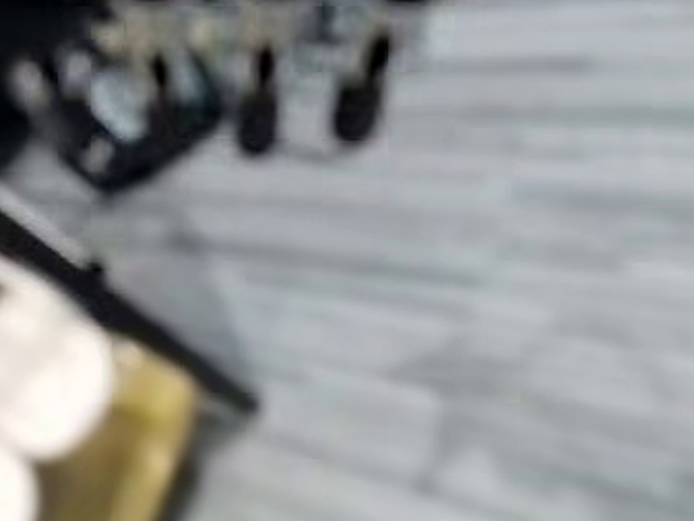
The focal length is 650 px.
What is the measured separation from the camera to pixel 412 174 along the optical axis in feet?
2.641

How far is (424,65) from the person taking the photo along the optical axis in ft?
2.896

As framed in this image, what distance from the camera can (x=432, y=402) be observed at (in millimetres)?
664

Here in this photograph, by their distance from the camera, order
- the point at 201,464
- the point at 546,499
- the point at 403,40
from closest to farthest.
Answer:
1. the point at 403,40
2. the point at 546,499
3. the point at 201,464

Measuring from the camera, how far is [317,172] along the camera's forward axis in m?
0.851

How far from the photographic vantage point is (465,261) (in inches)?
28.72

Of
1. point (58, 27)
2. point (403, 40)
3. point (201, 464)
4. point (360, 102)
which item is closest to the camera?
point (58, 27)

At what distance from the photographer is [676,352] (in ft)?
2.083

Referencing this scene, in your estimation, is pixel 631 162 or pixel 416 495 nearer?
pixel 416 495

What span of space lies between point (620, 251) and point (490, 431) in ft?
0.713

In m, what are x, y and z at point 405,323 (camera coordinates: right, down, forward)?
(0.060, 0.067, 0.713)

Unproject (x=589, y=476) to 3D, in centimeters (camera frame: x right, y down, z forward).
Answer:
(20.1, 18.4, 60.3)

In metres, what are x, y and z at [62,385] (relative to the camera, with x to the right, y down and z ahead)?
(-0.182, 0.081, 0.396)

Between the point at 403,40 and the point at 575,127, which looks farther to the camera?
the point at 575,127

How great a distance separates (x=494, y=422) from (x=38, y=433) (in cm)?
41.7

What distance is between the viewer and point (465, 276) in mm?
722

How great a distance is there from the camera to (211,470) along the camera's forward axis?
69.0 centimetres

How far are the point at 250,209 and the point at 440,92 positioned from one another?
10.95 inches

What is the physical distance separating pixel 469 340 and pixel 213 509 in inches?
12.45

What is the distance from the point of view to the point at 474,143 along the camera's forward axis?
31.57 inches

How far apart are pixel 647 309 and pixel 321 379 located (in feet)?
1.022

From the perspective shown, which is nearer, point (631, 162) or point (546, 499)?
point (546, 499)

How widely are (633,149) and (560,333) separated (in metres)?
0.217
